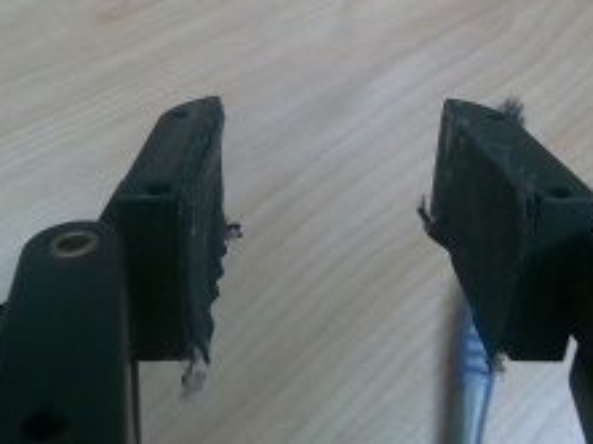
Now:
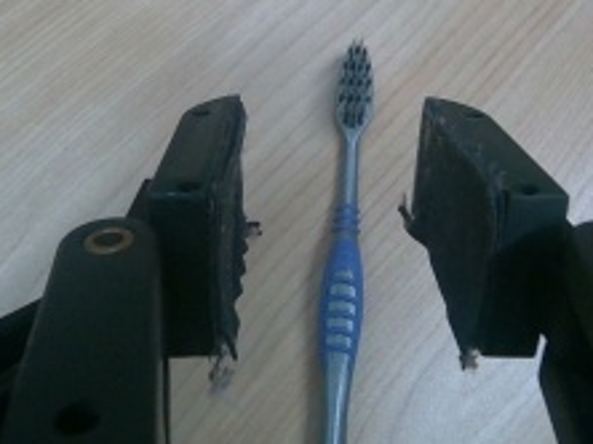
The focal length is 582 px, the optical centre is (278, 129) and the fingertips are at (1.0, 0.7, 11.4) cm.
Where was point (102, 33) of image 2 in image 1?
[274, 54]
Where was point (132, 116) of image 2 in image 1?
[294, 129]
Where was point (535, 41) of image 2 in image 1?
out of view
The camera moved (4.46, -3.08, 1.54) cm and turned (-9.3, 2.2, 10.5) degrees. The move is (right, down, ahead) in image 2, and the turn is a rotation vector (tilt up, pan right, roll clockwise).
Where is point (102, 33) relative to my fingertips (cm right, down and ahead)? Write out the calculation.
Same point in image 1: (274, 54)
Lens distortion: small
Corrected for the turn = (274, 54) rotated by (9.3, -2.2, -10.5) degrees = (228, -40)
Parallax in x = 228 − 102 = 126 px
Pixels from centre = 228 − 278 = -50 px
Depth = (focal length × move right − pixels from centre × move ahead) ÷ parallax = (582 × 4.46 − (-50) × 1.54) ÷ 126 = (2595.72 − (-77)) ÷ 126 = 2672.72 ÷ 126 = 21.2 cm
Right of the camera = (x − centre x) × depth ÷ focal length = (102 − 278) × 21.2 ÷ 582 = -6.4 cm
Down from the camera = (y − centre y) × depth ÷ focal length = (33 − 129) × 21.2 ÷ 582 = -3.5 cm
From the fingertips = (right, down, depth) − fingertips = (-6.4, -3.5, 21.2) − (1.0, 0.7, 11.4) = (-7.4, -4.2, 9.8) cm
Between the fingers? no
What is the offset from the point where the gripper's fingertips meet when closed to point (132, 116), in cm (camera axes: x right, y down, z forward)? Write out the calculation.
Same point in image 1: (294, 129)
Lens distortion: small
Corrected for the turn = (294, 129) rotated by (9.3, -2.2, -10.5) degrees = (263, 33)
Parallax in x = 263 − 132 = 131 px
Pixels from centre = 263 − 278 = -15 px
Depth = (focal length × move right − pixels from centre × move ahead) ÷ parallax = (582 × 4.46 − (-15) × 1.54) ÷ 131 = (2595.72 − (-23.1)) ÷ 131 = 2618.82 ÷ 131 = 20.0 cm
Right of the camera = (x − centre x) × depth ÷ focal length = (132 − 278) × 20.0 ÷ 582 = -5.0 cm
Down from the camera = (y − centre y) × depth ÷ focal length = (116 − 129) × 20.0 ÷ 582 = -0.4 cm
From the fingertips = (right, down, depth) − fingertips = (-5.0, -0.4, 20.0) − (1.0, 0.7, 11.4) = (-6.0, -1.1, 8.6) cm
Between the fingers? no
